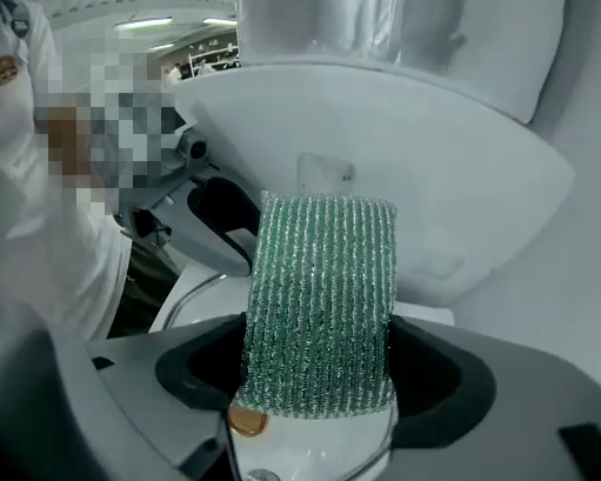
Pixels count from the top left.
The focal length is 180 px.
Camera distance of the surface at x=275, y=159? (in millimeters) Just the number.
176
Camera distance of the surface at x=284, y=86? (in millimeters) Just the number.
117
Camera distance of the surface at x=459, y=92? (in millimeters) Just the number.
70
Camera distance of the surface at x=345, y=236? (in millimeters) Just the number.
91
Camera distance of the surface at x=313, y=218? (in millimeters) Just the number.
95
